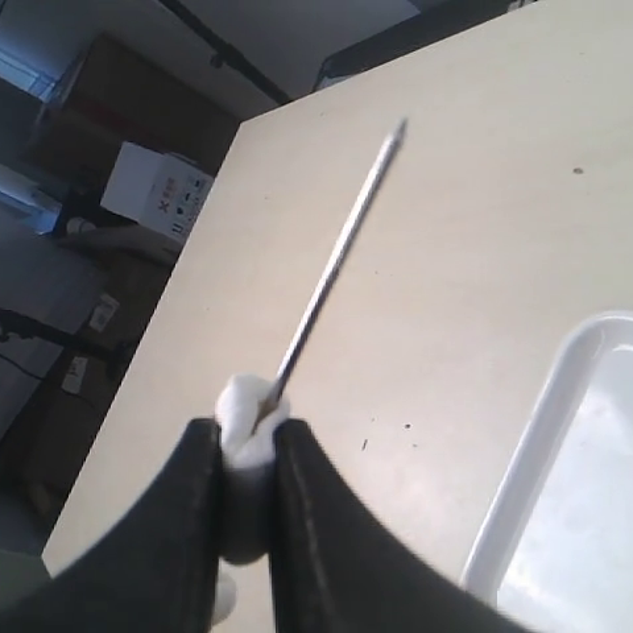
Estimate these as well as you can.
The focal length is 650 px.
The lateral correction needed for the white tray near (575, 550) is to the right.
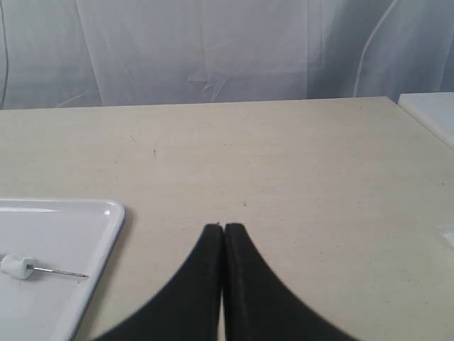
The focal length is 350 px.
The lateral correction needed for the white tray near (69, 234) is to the left.
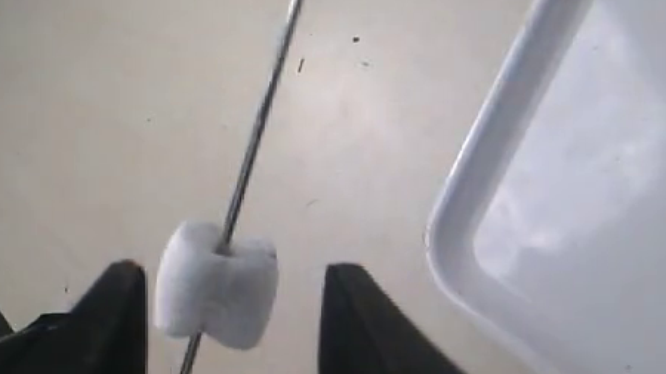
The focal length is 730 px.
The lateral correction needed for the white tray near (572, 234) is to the right.
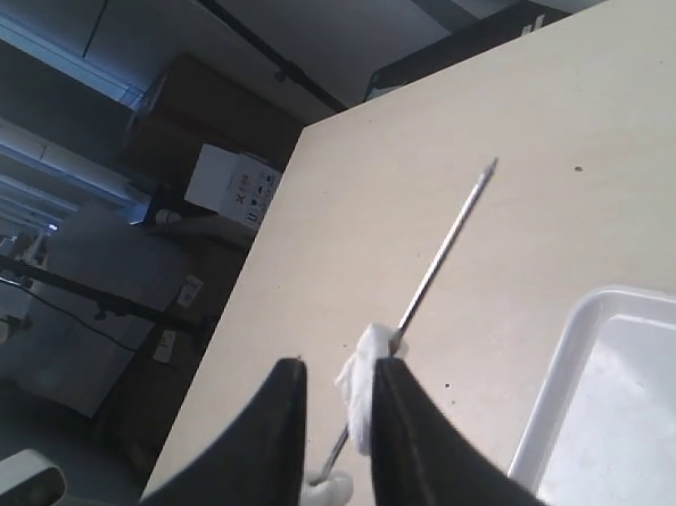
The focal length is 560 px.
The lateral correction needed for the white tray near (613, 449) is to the right.
